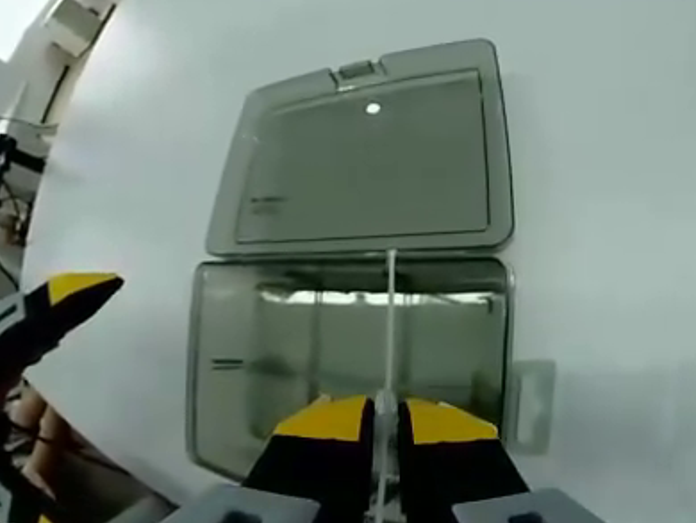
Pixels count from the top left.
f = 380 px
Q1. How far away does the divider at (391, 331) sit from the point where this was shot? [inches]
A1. The camera is 7.2 in from the divider at (391, 331).

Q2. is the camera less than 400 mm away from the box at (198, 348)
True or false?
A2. true

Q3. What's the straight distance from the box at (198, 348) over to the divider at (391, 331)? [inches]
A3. Roughly 4.1 in.

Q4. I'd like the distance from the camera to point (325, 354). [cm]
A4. It's 20.2 cm away.

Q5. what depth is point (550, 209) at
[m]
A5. About 0.164 m.

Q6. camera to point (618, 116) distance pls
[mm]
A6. That's 152 mm.

